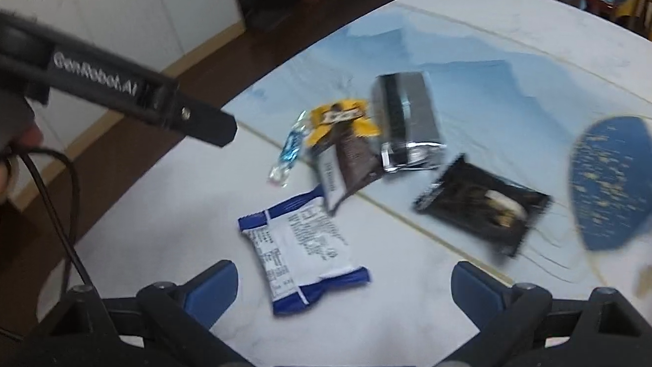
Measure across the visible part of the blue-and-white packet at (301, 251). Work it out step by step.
Physical size ≈ 5.6 cm
Endpoints: (263, 267), (342, 235)
Size in the image = √((342 − 263)² + (267 − 235)²) = 85 px
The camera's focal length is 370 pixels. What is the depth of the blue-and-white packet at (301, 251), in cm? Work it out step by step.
Distance from the camera = focal length × physical size / size in the image = 370 × 5.6 / 85 = 24.4 cm
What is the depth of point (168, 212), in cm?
28.9
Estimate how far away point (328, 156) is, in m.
0.261
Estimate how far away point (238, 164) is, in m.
0.315
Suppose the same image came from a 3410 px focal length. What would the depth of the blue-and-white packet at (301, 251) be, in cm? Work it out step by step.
Distance from the camera = focal length × physical size / size in the image = 3410 × 5.6 / 85 = 224.7 cm
